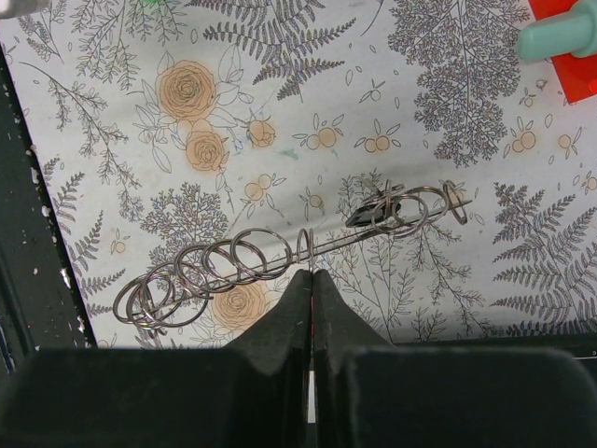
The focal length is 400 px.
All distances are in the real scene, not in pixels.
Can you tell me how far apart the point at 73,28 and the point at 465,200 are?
0.938 feet

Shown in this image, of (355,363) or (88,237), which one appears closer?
(355,363)

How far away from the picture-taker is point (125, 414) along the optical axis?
3.1 centimetres

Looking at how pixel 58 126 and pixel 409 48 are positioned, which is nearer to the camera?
pixel 409 48

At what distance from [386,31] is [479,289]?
18.3 centimetres

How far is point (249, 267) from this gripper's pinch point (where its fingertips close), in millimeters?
137

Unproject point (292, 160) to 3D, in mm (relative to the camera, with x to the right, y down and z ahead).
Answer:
(-4, -43, 272)

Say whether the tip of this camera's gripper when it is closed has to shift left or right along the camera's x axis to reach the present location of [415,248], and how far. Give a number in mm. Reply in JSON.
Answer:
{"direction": "right", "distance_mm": 74}

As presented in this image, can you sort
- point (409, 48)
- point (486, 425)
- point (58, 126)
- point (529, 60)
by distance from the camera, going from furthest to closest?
point (58, 126)
point (409, 48)
point (529, 60)
point (486, 425)

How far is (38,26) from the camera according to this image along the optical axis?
275 mm

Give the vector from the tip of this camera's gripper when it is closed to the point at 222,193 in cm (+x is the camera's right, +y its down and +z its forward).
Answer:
(-5.7, -4.1, 12.8)

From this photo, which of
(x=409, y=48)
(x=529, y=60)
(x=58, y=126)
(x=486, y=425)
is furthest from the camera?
(x=58, y=126)

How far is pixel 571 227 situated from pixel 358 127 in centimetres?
15.8

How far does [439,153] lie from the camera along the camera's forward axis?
0.265 meters

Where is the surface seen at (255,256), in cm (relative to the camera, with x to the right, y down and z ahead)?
(-3.0, 2.2, 27.9)

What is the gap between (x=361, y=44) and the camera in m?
0.262

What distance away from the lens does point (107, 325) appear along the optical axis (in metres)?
0.291

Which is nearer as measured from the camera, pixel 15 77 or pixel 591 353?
pixel 591 353

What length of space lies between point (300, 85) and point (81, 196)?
169 mm

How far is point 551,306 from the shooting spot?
0.879ft

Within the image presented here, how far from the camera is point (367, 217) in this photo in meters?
0.272

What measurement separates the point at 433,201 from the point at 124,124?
215mm

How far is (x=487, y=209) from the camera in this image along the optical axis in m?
0.266

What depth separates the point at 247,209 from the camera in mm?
277

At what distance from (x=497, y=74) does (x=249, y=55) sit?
0.163 meters

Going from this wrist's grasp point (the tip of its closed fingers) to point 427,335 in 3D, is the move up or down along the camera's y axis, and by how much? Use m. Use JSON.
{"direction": "down", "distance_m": 0.058}

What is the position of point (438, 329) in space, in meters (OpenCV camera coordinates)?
(0.097, 0.073, 0.275)
